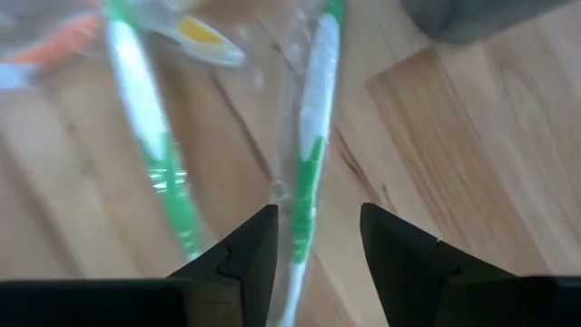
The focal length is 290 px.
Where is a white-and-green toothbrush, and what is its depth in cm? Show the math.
Position in the image: (315, 113)
Endpoints: (297, 161), (323, 165)
Span in the image = sqrt((323 - 297)^2 + (165 - 161)^2) = 26 px
Actual span ≈ 1.2 cm
Distance = focal length * actual span / span in the image = 290 * 1.2 / 26 = 13.4 cm
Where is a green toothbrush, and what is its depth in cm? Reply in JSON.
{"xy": [140, 91], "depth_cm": 12.5}
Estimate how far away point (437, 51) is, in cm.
11.8
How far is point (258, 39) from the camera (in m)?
0.131
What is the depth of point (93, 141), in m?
0.156
